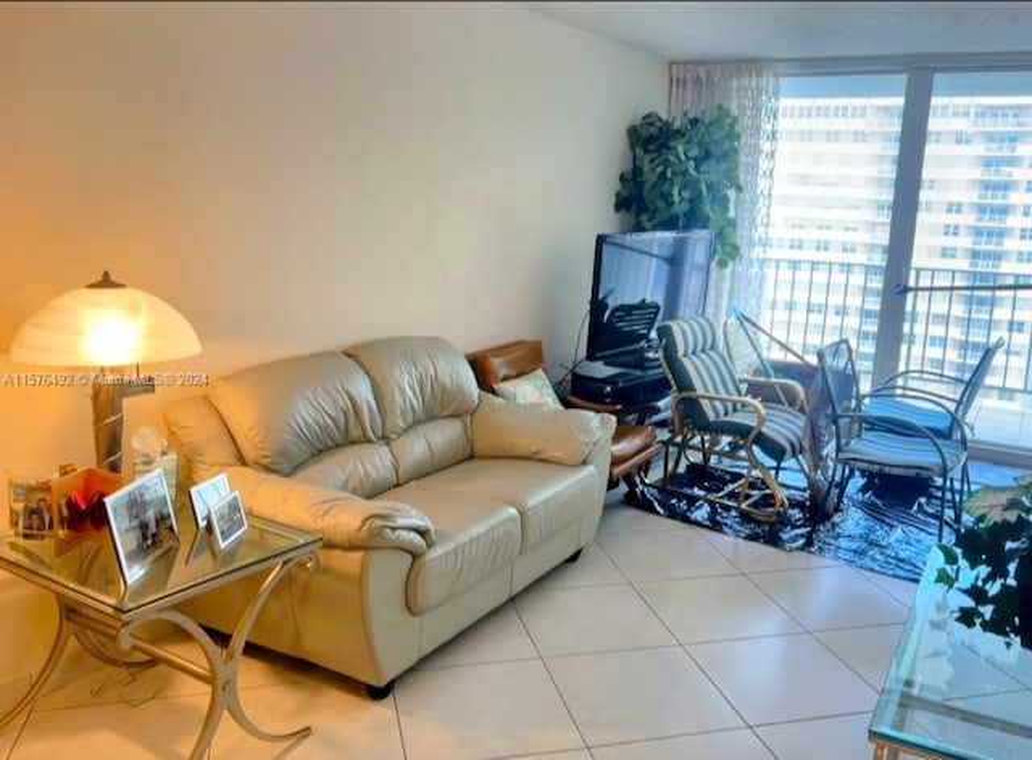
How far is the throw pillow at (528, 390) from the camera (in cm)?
359.8
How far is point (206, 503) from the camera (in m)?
2.061
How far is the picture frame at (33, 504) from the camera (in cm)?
207.4
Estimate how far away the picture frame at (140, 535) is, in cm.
196.1
